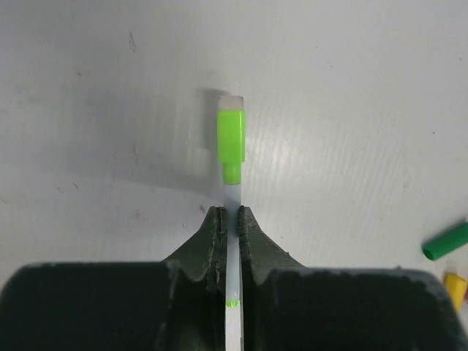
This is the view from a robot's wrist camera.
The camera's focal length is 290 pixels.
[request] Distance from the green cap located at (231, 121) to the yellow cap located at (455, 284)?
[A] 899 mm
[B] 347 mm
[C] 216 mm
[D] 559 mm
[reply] [C] 216 mm
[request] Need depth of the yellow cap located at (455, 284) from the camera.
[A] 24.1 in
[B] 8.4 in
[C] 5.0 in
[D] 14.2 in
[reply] [B] 8.4 in
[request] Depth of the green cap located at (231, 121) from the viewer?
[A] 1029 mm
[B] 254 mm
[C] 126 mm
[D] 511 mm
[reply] [C] 126 mm
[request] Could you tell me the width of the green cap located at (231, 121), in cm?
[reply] 1.2 cm.
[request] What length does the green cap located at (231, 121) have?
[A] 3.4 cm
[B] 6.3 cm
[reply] [A] 3.4 cm
